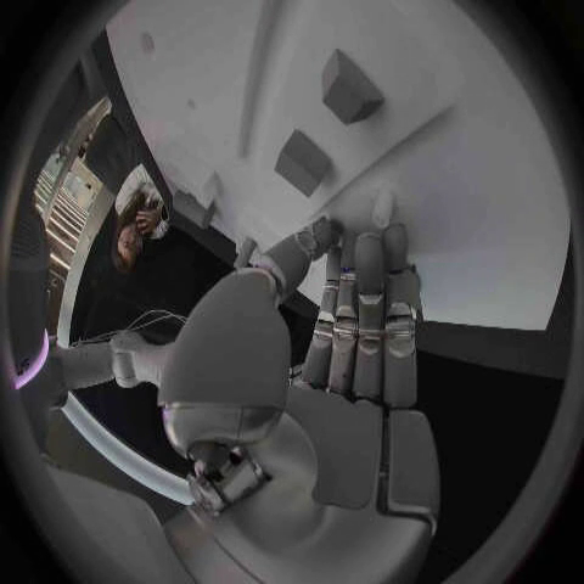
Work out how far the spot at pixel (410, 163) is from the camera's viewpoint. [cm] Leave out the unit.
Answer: 5.8
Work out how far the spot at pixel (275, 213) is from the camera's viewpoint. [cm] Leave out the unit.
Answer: 14.7
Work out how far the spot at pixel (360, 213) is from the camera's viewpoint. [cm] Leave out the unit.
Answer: 10.1
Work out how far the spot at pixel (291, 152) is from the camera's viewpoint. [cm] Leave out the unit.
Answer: 6.4
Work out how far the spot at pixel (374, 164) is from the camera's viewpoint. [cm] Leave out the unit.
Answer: 6.9
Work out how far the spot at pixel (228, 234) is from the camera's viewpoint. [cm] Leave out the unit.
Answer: 26.8
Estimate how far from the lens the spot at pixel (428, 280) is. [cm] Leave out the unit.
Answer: 11.1
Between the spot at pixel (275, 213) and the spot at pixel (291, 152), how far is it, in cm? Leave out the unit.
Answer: 8.5
